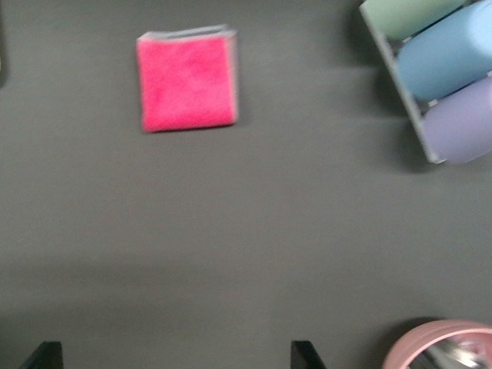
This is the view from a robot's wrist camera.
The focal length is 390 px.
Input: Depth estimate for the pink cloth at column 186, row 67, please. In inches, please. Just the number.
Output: 19.3
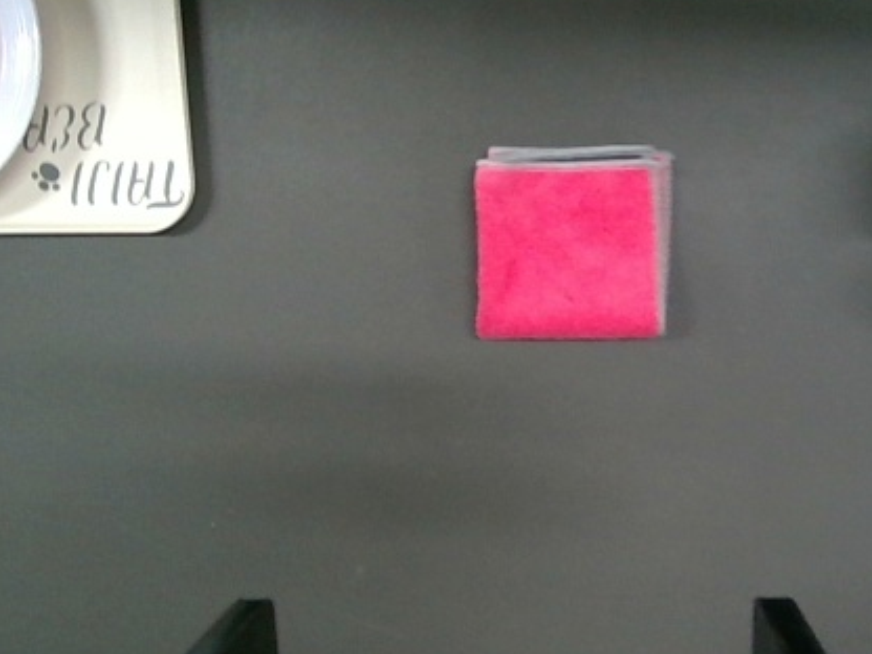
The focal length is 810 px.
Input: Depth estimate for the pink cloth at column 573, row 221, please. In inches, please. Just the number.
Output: 20.1
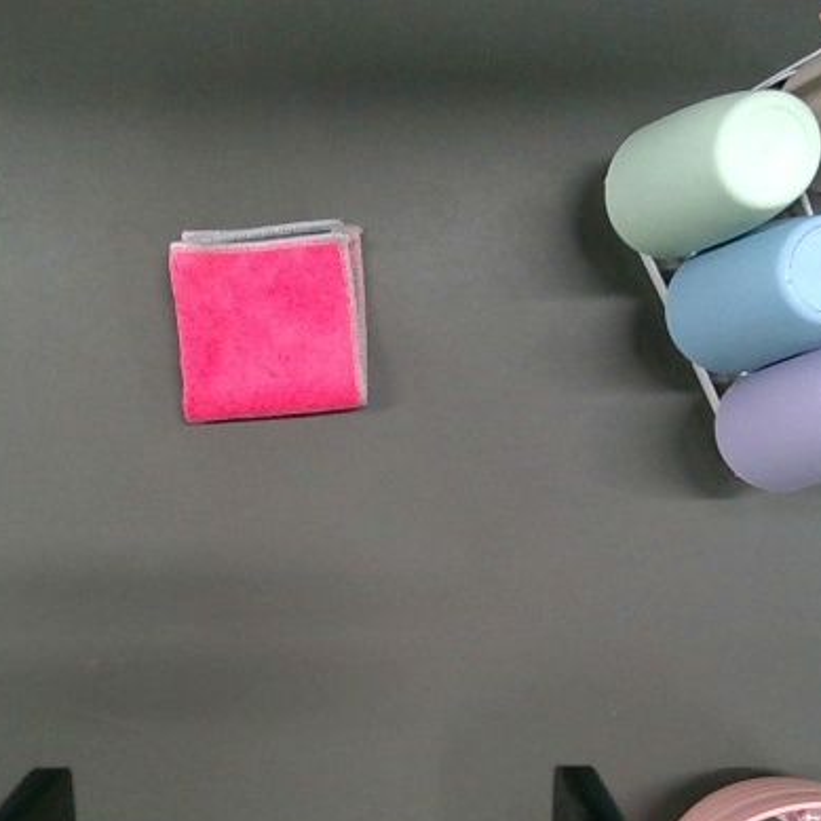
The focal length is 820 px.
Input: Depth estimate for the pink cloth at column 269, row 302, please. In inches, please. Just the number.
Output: 20.7
